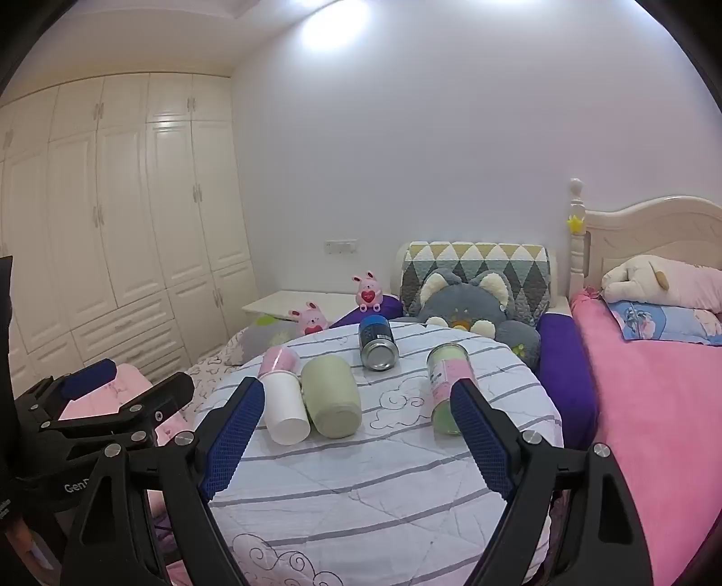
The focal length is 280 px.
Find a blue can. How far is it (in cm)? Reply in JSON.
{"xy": [379, 353], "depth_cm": 46.0}
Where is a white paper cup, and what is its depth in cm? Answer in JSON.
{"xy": [284, 414], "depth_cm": 31.3}
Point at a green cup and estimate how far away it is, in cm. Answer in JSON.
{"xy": [329, 389], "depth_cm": 33.8}
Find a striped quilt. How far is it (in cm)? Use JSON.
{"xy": [392, 503], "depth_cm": 22.5}
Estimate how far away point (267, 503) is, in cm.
23.4
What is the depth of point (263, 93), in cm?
150.6
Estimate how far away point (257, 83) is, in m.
1.50
